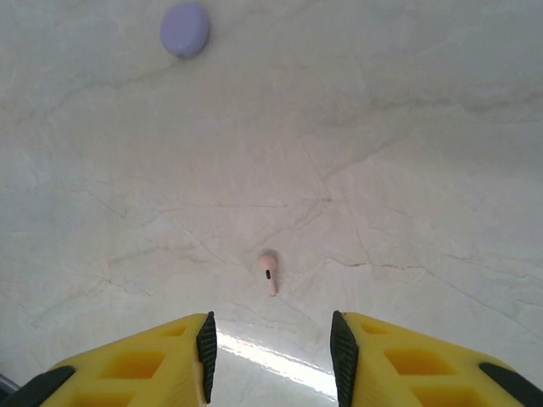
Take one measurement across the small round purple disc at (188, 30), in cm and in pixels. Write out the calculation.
Actual size ≈ 4.8 cm
Edges: (160, 30), (209, 30)
Size in pixels = 209 - 160 = 49 px
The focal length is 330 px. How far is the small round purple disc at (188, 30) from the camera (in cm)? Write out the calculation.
Depth = focal length * actual size / size in pixels = 330 * 4.8 / 49 = 32.3 cm
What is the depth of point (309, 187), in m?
0.271
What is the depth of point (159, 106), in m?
0.332
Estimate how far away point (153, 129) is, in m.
0.332
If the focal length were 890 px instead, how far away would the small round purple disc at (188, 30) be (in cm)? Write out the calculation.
Depth = focal length * actual size / size in pixels = 890 * 4.8 / 49 = 87.2 cm
